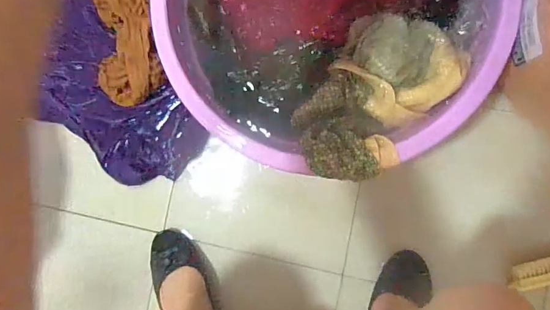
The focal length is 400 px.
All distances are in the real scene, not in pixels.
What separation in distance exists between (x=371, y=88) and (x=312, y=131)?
0.087 metres

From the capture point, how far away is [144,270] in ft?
2.152

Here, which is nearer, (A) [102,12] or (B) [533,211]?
(B) [533,211]

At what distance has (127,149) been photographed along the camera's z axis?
25.94 inches

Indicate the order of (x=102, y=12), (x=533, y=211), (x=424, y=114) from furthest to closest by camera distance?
(x=102, y=12) > (x=533, y=211) > (x=424, y=114)

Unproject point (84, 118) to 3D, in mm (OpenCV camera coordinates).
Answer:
(-305, -59, 661)

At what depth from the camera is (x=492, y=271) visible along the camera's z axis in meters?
0.574

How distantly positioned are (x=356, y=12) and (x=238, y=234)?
0.404 metres

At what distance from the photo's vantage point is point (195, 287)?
62.1cm

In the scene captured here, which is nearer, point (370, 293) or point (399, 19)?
point (399, 19)

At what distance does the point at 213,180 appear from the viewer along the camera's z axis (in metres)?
0.676

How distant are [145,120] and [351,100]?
13.59 inches

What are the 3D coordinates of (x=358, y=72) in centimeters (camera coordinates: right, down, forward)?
(9.8, -9.8, 46.6)

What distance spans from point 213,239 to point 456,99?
43.6 centimetres

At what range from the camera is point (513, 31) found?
43.2 centimetres

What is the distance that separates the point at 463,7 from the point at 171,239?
518 millimetres

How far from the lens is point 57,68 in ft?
2.123

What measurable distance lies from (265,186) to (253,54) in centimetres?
25.5

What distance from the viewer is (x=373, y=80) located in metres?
0.464

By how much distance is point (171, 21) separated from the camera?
49.5cm

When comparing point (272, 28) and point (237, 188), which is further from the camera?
point (237, 188)

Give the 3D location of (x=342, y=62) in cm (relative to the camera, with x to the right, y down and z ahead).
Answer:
(8.1, -11.1, 47.1)

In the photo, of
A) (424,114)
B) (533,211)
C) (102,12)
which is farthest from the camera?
(102,12)
